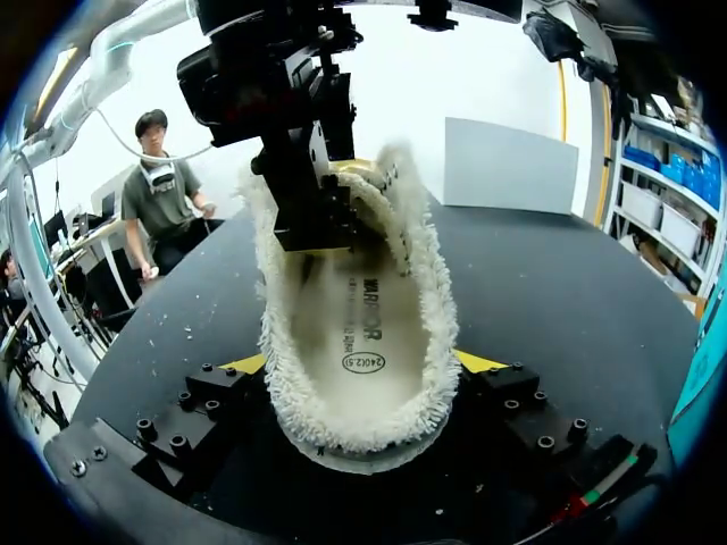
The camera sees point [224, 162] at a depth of 1.294 m.
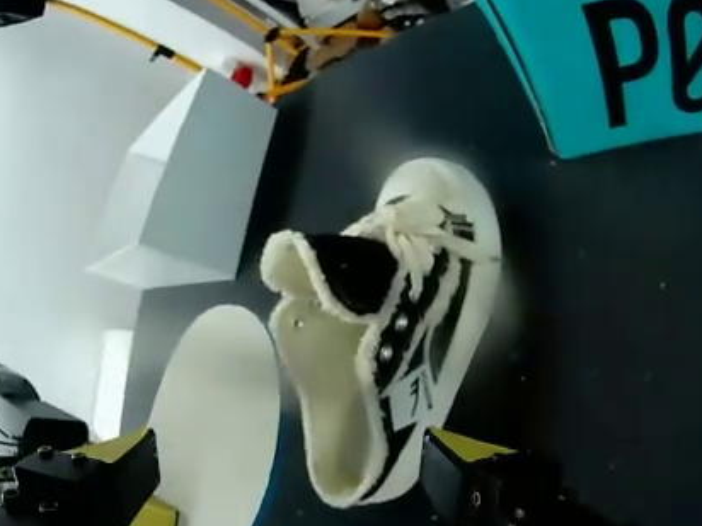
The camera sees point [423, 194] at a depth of 0.234 m.
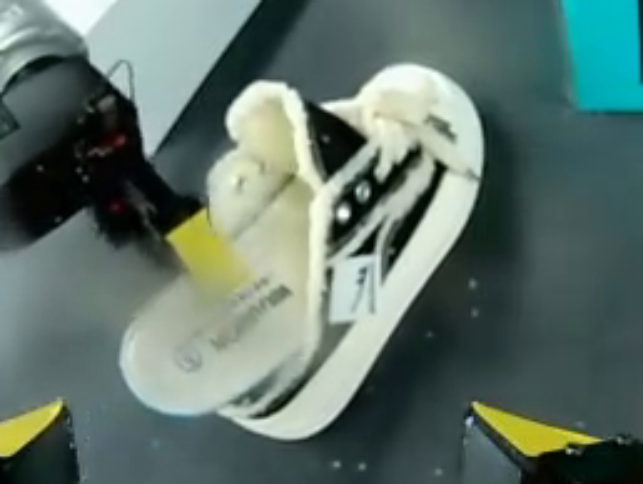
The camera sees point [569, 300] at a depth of 0.269 m.
